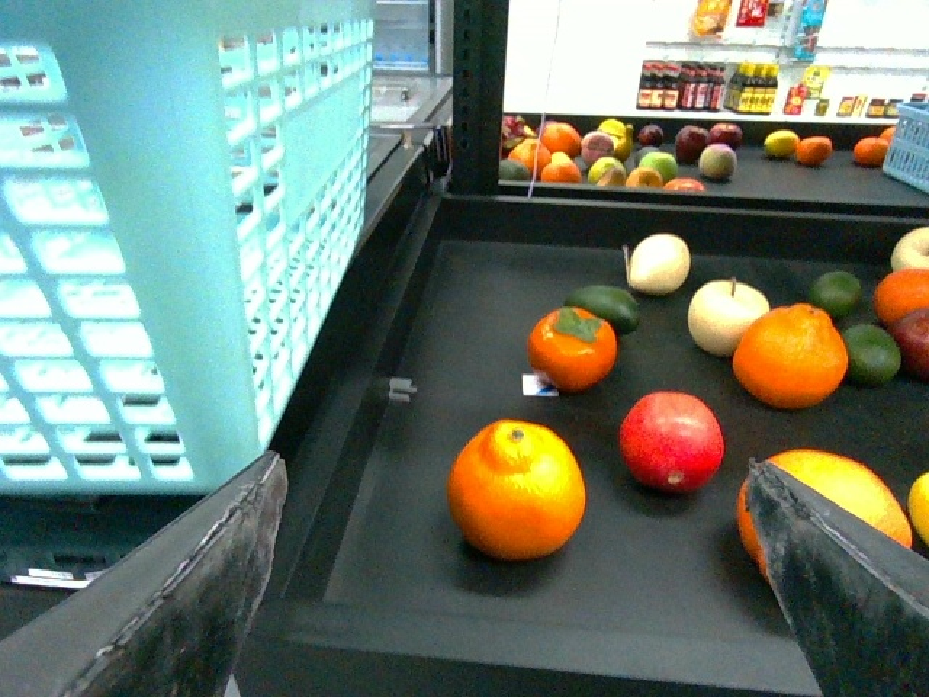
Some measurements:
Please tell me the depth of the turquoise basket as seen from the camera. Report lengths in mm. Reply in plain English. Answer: Maybe 172 millimeters.
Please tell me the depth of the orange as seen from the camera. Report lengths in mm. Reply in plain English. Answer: Maybe 394 millimeters.
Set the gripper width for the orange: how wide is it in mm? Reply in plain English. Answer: About 100 millimeters.
